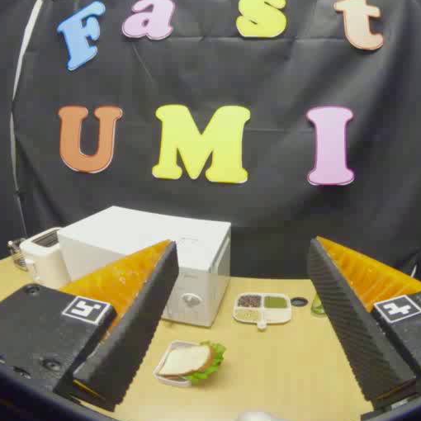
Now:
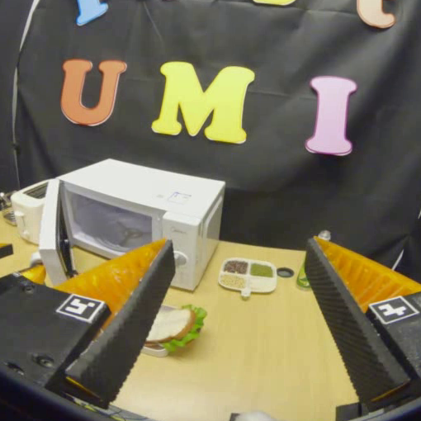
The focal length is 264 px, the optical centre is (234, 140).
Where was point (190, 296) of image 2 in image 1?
[207, 332]
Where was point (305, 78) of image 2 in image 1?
[301, 111]
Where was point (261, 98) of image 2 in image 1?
[258, 136]
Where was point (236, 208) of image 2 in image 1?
[244, 246]
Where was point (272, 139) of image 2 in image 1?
[274, 175]
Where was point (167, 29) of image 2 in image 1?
[159, 70]
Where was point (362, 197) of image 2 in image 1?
[369, 222]
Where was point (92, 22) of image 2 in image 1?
[83, 66]
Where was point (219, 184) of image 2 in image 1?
[226, 225]
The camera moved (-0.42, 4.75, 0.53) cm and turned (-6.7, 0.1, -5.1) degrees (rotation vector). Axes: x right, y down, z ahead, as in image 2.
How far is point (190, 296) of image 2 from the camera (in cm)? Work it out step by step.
Same point in image 1: (207, 332)
Lens distortion: too large to triangulate
Estimated depth ≈ 52.7 cm
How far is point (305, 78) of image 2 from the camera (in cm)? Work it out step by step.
Same point in image 1: (301, 111)
Lens distortion: too large to triangulate
Estimated depth ≈ 88.9 cm
